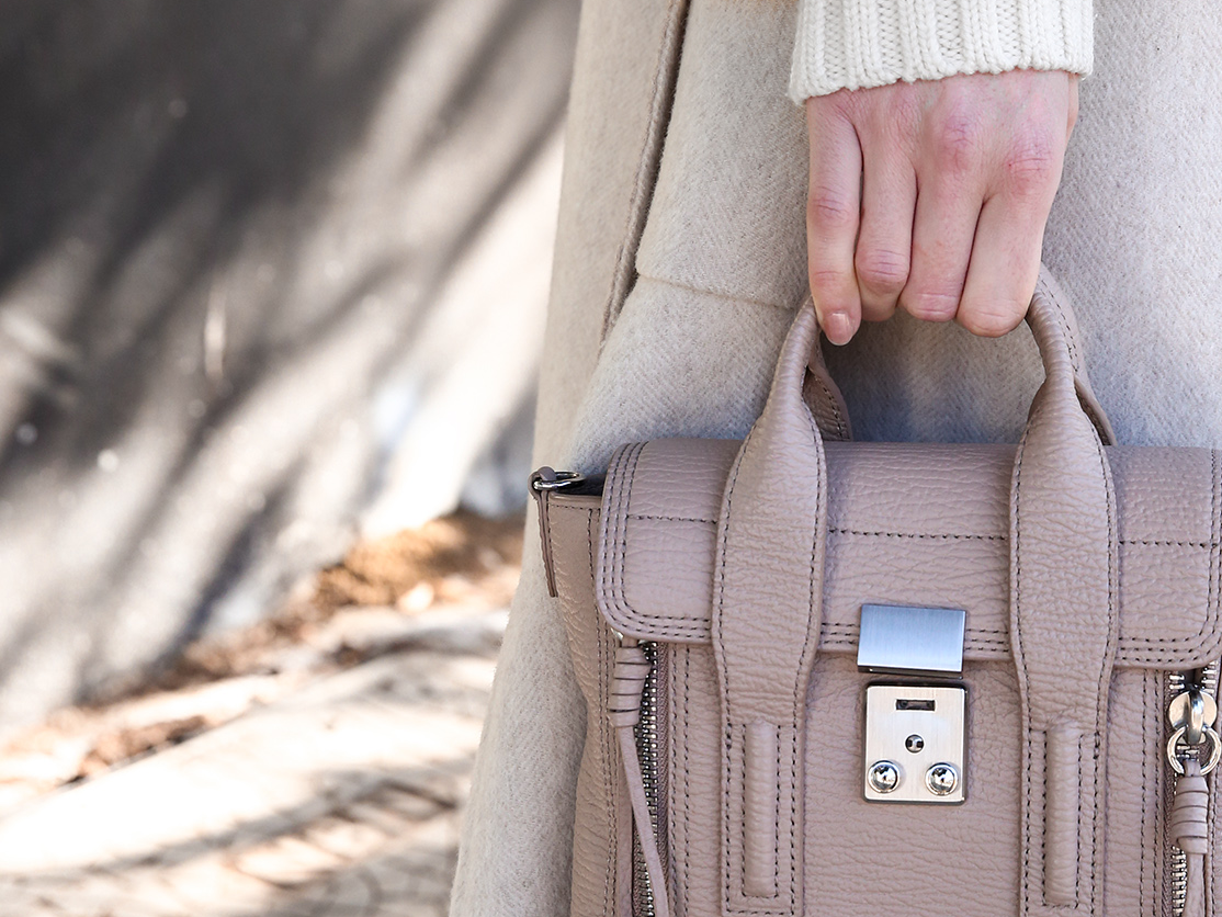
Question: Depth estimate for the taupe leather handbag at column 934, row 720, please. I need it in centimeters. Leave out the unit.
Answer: 72.1

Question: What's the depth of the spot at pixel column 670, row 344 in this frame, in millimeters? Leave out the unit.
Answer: 759

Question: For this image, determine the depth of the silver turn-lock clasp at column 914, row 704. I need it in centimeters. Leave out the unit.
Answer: 72.2

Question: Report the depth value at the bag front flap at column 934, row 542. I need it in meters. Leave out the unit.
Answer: 0.718

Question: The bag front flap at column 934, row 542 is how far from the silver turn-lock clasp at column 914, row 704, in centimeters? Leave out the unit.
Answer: 4.6

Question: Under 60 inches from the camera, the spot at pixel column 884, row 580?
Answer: Yes.

